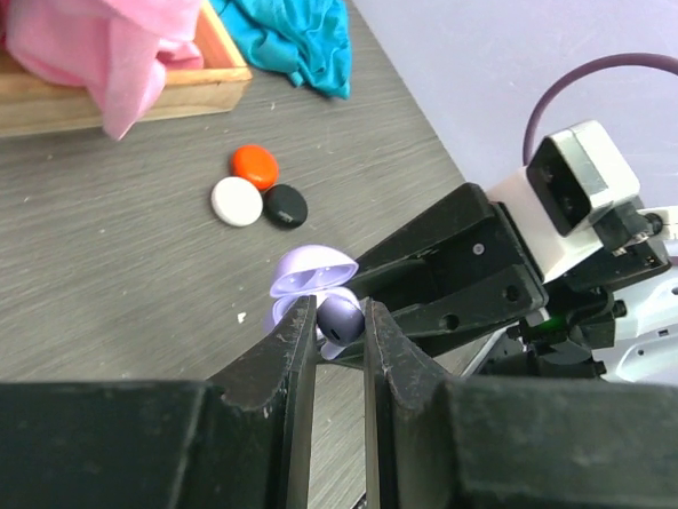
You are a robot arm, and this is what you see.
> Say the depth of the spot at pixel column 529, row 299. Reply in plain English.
The distance from the camera to the spot at pixel column 529, row 299 is 20.7 cm.
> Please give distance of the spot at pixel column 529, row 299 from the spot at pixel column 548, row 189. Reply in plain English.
distance from the spot at pixel column 529, row 299 to the spot at pixel column 548, row 189 is roughly 5.5 cm
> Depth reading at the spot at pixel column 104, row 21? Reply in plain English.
Looking through the camera, the spot at pixel column 104, row 21 is about 23.0 cm away.
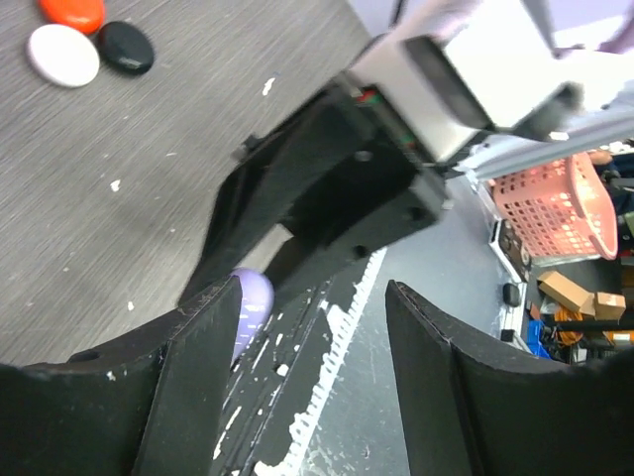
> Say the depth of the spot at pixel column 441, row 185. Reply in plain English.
The distance from the camera to the spot at pixel column 441, row 185 is 17.4 cm.
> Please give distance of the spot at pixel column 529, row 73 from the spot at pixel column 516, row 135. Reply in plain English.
distance from the spot at pixel column 529, row 73 to the spot at pixel column 516, row 135 is roughly 2.2 cm
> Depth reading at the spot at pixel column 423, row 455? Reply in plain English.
Looking through the camera, the spot at pixel column 423, row 455 is about 9.3 cm away.
